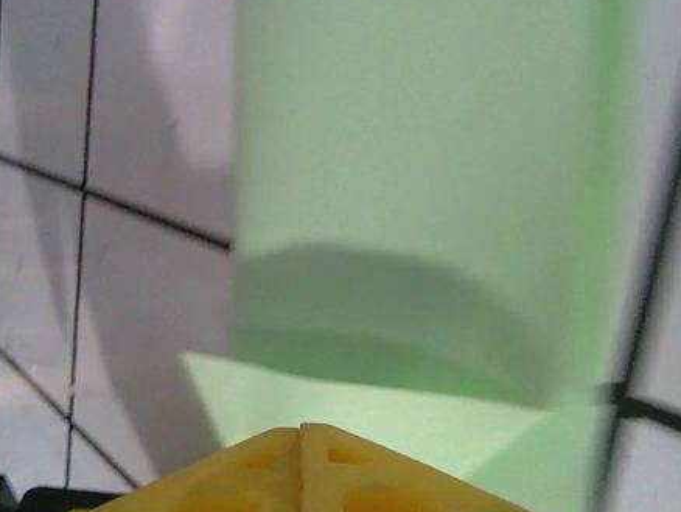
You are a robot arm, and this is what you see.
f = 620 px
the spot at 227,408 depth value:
18 cm
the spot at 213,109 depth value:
18 cm
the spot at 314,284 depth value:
15 cm
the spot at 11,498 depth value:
20 cm
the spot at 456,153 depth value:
13 cm
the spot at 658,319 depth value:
10 cm
